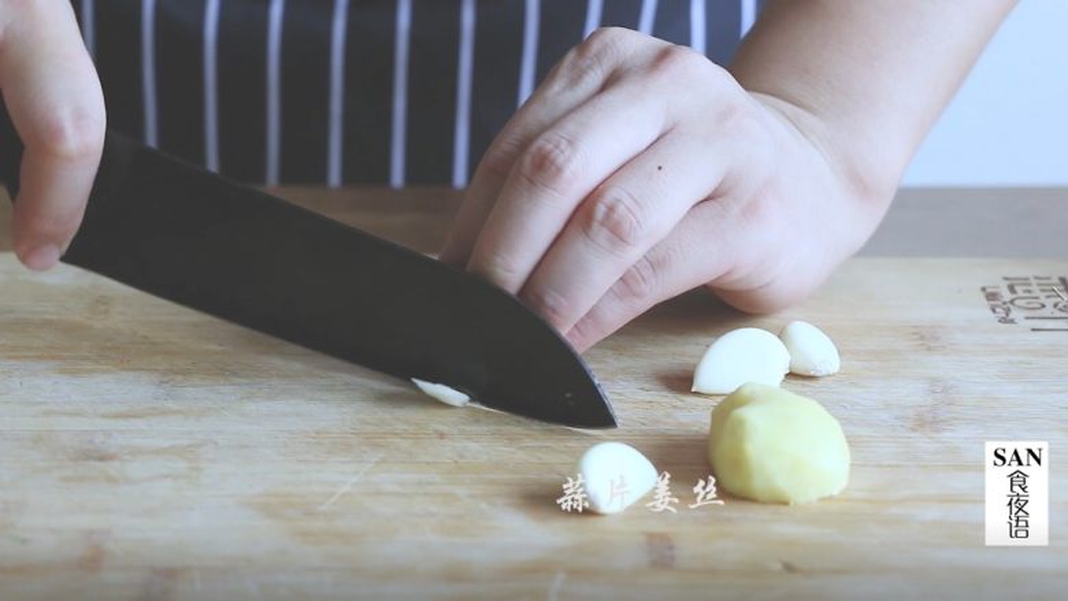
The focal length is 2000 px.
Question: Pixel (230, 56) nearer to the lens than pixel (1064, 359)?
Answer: No

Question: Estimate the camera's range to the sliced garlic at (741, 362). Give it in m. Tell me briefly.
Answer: Roughly 0.519 m.

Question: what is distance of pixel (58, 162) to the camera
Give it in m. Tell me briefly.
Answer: It's roughly 0.489 m from the lens.

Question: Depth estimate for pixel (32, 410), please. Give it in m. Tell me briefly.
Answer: Depth: 0.507 m.

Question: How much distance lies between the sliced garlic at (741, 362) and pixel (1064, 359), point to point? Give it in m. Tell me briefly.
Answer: Close to 0.092 m.

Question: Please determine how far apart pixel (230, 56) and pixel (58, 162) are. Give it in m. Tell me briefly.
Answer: Approximately 0.161 m.

